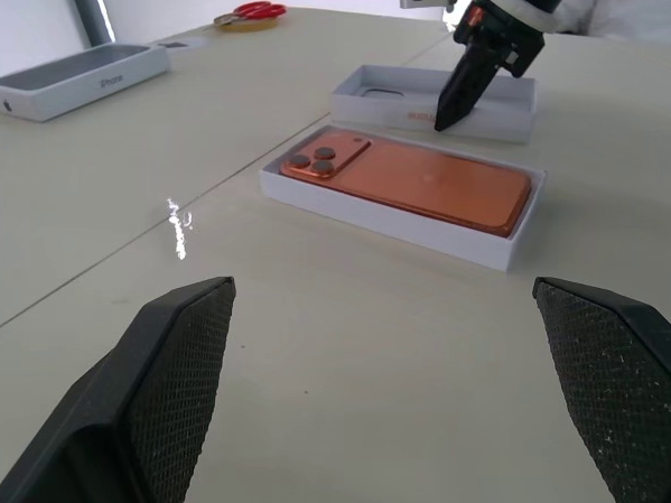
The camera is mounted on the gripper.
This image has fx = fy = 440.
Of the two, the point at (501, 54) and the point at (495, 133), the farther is the point at (495, 133).
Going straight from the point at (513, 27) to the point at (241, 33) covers 55 centimetres.
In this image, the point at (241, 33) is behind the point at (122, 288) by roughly 47 centimetres.
